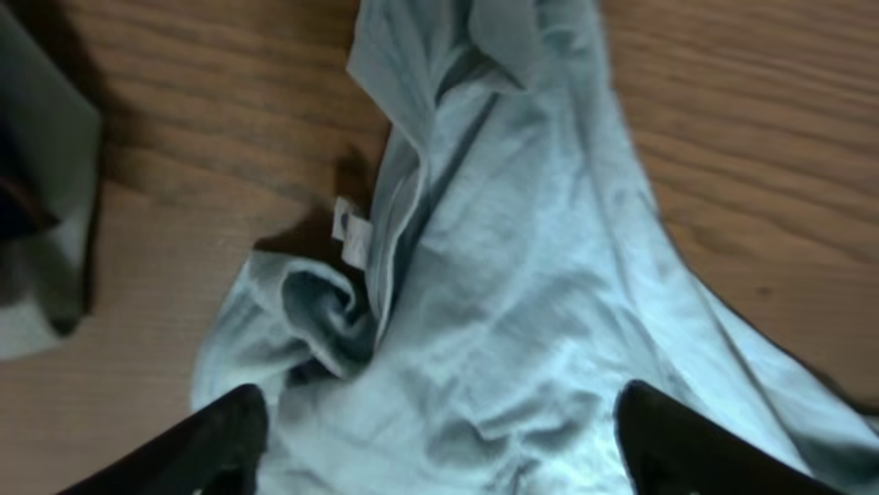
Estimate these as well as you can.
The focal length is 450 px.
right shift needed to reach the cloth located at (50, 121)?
no

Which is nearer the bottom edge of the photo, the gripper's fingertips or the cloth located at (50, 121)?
the gripper's fingertips

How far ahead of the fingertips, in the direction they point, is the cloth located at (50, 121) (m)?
0.077 m

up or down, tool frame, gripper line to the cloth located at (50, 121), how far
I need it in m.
0.046 m up

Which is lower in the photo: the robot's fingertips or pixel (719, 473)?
pixel (719, 473)

